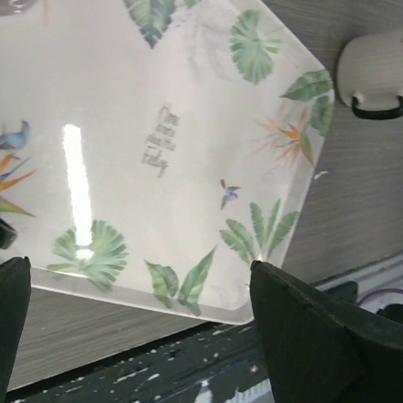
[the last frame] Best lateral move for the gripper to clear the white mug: left.
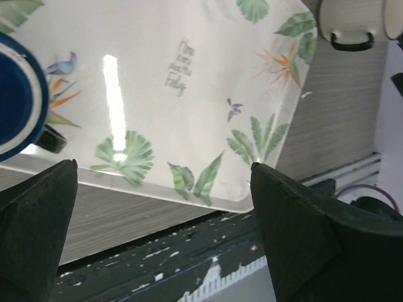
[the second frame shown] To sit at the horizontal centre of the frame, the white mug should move left.
